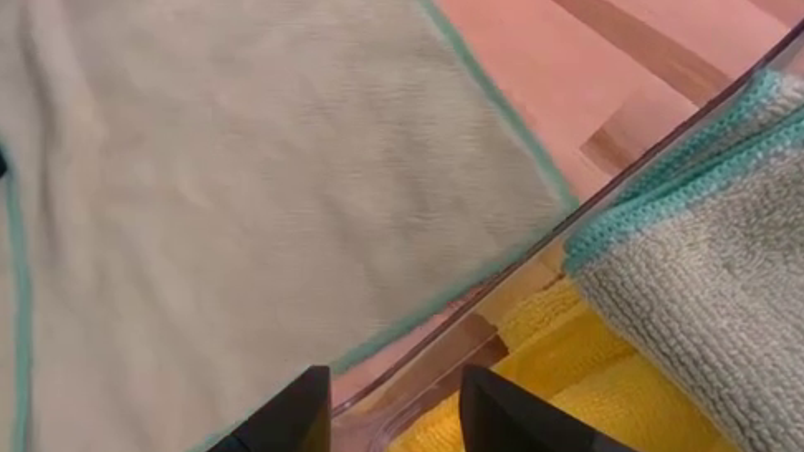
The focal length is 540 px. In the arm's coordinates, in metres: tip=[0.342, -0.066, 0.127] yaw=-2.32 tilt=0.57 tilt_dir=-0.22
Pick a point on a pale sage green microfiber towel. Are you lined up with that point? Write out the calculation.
Pale sage green microfiber towel: at (225, 229)
Spot straight below the gripper: (467, 377)
Offset right in the image ≈ -0.118 m
Offset up in the image ≈ 0.074 m
Image right, in the arm's axes = (cos(yaw), sin(yaw)) = (cos(-2.32), sin(-2.32)) = (-0.681, -0.732)
Image up, in the arm's axes = (-sin(yaw), cos(yaw)) = (0.732, -0.681)
Move = offset right × image right + offset up × image up = -0.118 × (-0.681, -0.732) + 0.074 × (0.732, -0.681) = (0.135, 0.036) m
Target = tip + move = (0.342, -0.066) + (0.135, 0.036) = (0.477, -0.030) m
Distance to move = √(0.135² + 0.036²) = 0.140 m
Lined up (within 0.02 m)? 0.140 ≥ 0.02, so no
